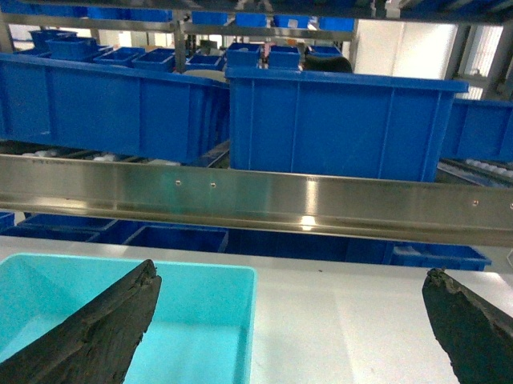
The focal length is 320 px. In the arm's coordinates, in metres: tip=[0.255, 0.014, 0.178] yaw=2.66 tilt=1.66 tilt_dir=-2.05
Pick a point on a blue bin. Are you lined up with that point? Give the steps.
Blue bin: pixel (201, 321)
Spot straight below the gripper: below the picture
Gap right in the picture: about -0.086 m
Gap up in the picture: about 0.240 m
Picture right, in the arm's axes = (cos(yaw), sin(yaw)) = (cos(2.66), sin(2.66)) = (-0.886, 0.463)
Picture up, in the arm's axes = (-sin(yaw), cos(yaw)) = (-0.463, -0.886)
Move = gap right * picture right + gap up * picture up = -0.086 * (-0.886, 0.463) + 0.240 * (-0.463, -0.886) = (-0.035, -0.252) m
Target = tip + move = (0.255, 0.014) + (-0.035, -0.252) = (0.220, -0.238) m
Distance to move = sqrt((-0.035)^2 + (-0.252)^2) = 0.254 m
Lined up (within 0.02 m)? 0.254 >= 0.02, so no
